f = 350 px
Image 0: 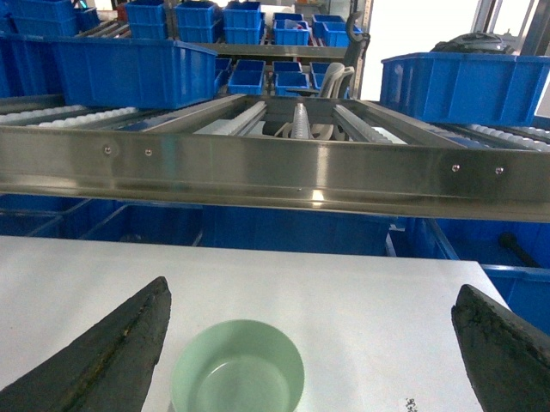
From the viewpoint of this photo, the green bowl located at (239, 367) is 0.366 m away.
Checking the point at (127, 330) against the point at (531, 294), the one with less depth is the point at (127, 330).
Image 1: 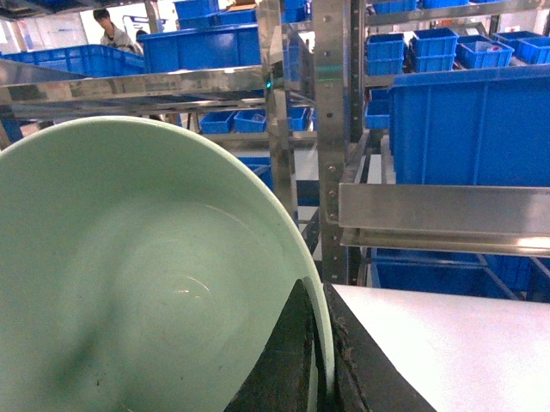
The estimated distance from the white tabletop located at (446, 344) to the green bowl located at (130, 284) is 0.474 m.
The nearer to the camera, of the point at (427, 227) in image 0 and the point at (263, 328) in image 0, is the point at (263, 328) in image 0.
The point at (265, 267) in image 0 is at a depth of 0.518 m.
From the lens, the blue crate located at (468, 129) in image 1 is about 0.469 m away.
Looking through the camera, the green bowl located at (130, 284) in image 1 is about 0.130 m away.
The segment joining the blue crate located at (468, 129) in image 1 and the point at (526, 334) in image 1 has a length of 0.295 m.
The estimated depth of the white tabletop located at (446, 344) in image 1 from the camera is 0.477 m.
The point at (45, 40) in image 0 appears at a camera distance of 0.881 m.
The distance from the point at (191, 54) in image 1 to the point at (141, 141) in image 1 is 1.050 m.
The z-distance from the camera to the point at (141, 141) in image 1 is 0.085 m.
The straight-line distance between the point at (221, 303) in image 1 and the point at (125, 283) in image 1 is 0.038 m.
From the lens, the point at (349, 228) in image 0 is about 0.815 m away.
